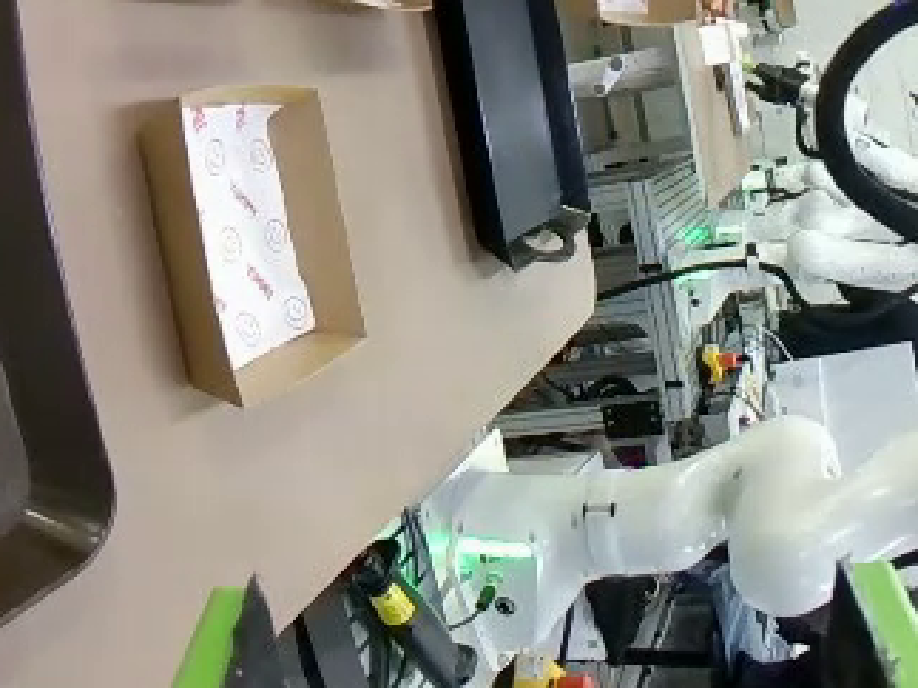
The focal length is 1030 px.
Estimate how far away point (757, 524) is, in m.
0.925
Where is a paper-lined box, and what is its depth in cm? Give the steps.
Position in the image: (237, 157)
Opposite edges: (224, 89), (283, 387)
Size in the image = √((283 - 224)² + (387 - 89)²) = 304 px
Actual size ≈ 15.5 cm
Distance = focal length · actual size / size in the image = 1030 · 15.5 / 304 = 52.5 cm
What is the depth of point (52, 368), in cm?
34.1
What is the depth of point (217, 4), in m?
0.505
